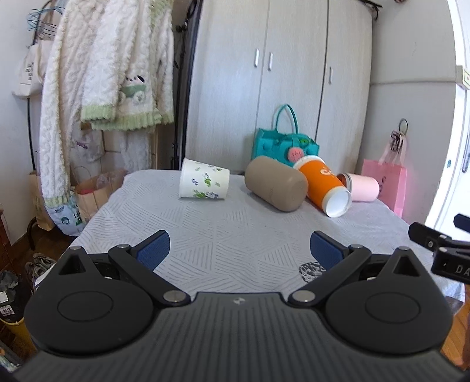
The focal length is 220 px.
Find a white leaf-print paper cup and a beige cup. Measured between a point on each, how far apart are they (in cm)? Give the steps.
White leaf-print paper cup: at (201, 181), depth ≈ 35.0 cm
Beige cup: at (283, 186), depth ≈ 34.7 cm
Difference in the image plane ≈ 13.0 cm
Depth difference = 35.0 - 34.7 = 0.3 cm
Distance = √(difference in the image plane² + depth difference²) = √(13.0² + 0.3²) = 13.0 cm
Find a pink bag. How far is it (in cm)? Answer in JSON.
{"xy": [390, 175], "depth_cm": 86.1}
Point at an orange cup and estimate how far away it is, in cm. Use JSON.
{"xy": [328, 194], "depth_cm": 35.9}
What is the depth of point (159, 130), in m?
1.148
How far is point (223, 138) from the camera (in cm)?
107.4
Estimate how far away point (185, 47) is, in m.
1.068
